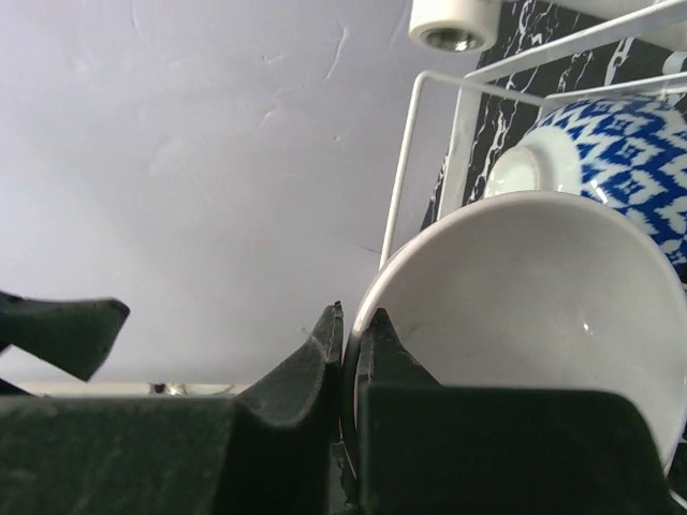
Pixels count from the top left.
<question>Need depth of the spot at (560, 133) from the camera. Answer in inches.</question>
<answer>8.0in, roughly.</answer>
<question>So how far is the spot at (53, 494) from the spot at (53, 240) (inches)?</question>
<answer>25.5in or so.</answer>
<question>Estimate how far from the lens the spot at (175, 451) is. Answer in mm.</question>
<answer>Its depth is about 32mm.</answer>
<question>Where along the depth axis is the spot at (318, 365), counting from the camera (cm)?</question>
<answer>That's 9.4cm.</answer>
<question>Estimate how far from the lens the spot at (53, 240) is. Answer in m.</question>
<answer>Roughly 0.588m.</answer>
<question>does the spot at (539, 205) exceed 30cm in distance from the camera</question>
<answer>no</answer>
